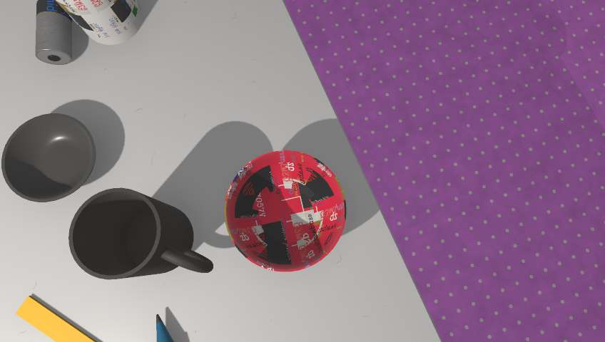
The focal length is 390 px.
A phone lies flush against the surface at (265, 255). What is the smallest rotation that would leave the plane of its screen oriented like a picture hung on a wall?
27°
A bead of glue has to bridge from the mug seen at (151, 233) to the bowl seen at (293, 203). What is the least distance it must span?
1.0 in
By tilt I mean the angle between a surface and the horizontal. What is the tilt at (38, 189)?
51°
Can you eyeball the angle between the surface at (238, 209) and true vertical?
25°
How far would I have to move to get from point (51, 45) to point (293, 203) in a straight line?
11.7 in
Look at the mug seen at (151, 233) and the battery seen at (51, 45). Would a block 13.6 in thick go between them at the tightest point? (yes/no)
no
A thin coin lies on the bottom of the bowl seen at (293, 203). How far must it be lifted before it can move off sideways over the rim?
2.1 in
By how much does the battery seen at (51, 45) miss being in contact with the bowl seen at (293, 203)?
9.3 in
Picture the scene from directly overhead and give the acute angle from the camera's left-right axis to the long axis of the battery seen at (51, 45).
83°
